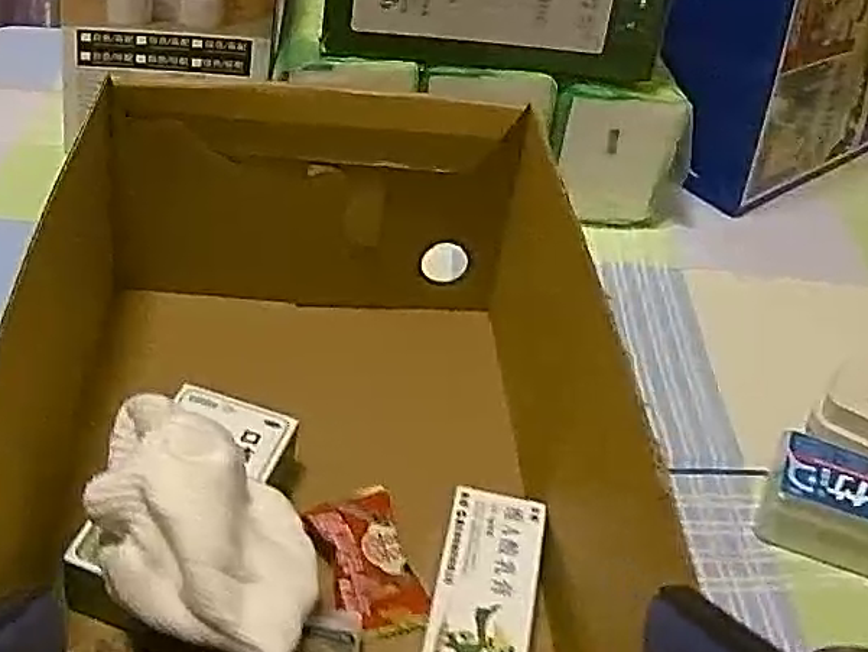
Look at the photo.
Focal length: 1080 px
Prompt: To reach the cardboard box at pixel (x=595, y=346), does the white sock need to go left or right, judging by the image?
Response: Right

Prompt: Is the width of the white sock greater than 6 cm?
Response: Yep

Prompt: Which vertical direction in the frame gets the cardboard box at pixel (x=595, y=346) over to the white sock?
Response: Down

